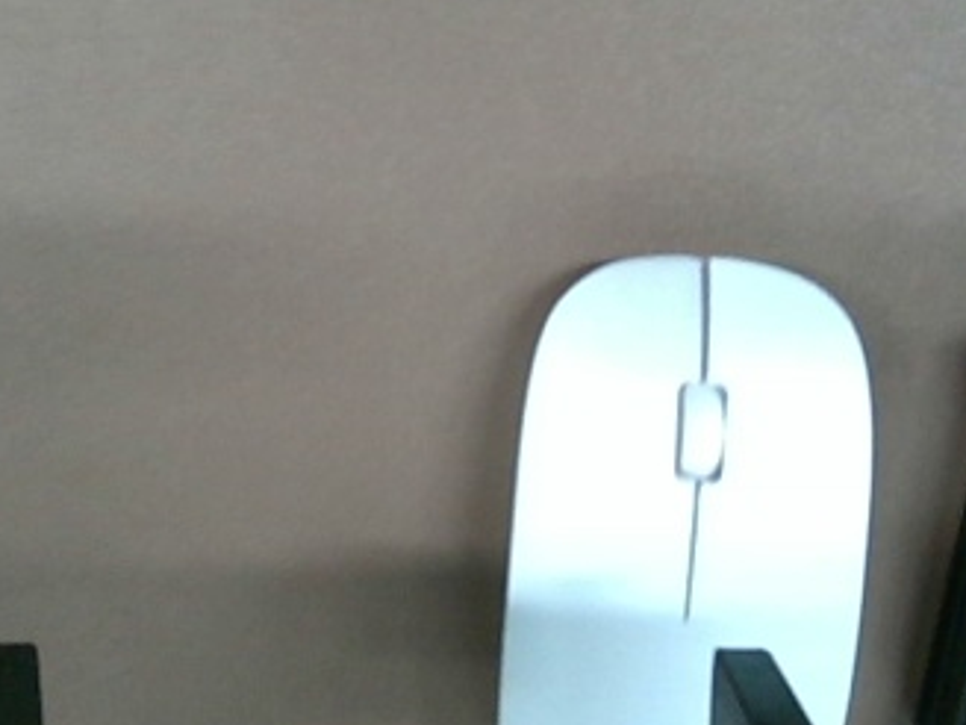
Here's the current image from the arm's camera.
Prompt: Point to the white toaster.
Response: I can't answer that: there isn't a white toaster in the photo.

Prompt: Give the pixel coordinates of the mouse.
Response: (690, 555)

